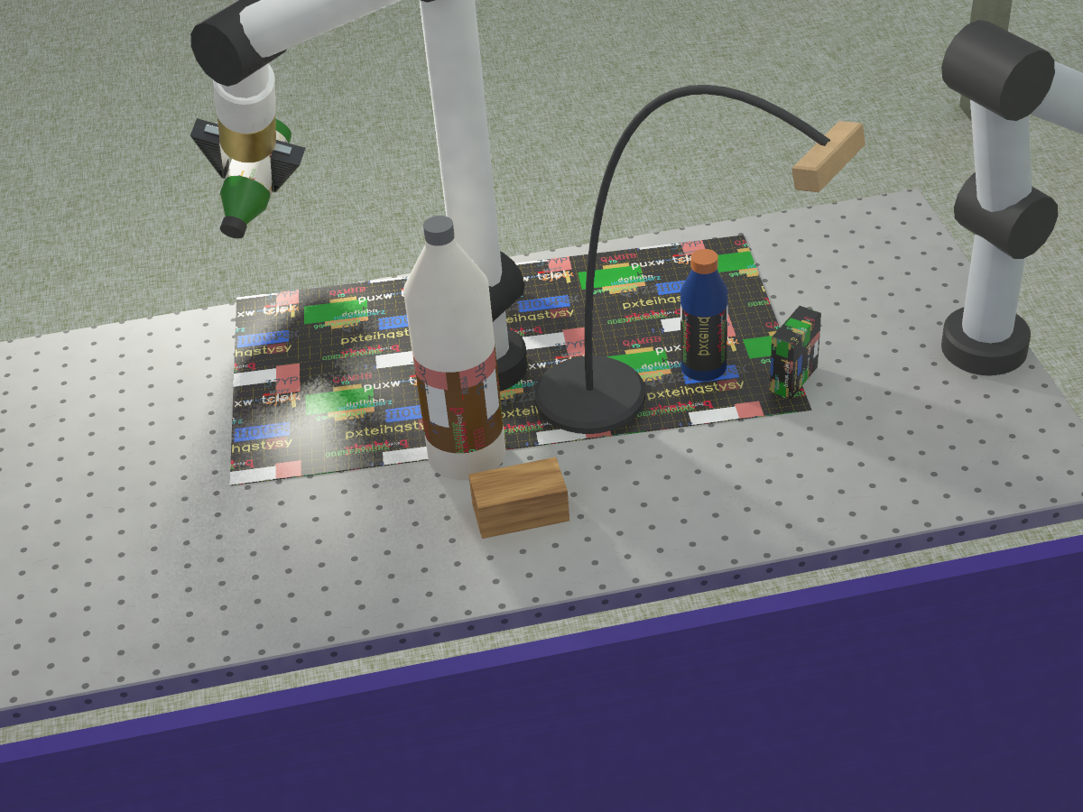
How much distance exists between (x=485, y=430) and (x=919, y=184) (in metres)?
1.844

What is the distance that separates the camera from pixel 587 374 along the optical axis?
5.944 ft

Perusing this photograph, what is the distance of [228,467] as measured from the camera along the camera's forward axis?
1795mm

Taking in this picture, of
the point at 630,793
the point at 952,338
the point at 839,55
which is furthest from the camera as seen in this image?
the point at 839,55

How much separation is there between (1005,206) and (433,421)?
2.145 ft

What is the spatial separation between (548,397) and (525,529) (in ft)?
0.639

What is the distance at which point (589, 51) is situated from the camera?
12.448 ft

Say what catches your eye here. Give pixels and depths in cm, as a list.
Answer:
- bottle [704, 319]: 179.5 cm

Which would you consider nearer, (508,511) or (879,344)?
(508,511)

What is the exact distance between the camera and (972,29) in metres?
1.590

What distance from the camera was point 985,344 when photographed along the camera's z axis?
1.822m

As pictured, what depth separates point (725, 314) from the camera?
180.6 cm

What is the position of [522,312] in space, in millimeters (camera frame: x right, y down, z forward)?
(-23, -116, 1975)

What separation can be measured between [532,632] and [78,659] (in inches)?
37.76

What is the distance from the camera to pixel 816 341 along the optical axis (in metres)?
1.825

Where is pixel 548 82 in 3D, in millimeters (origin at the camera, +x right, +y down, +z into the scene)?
(16, -753, 3697)

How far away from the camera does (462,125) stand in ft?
5.393

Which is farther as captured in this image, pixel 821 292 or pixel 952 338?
pixel 821 292
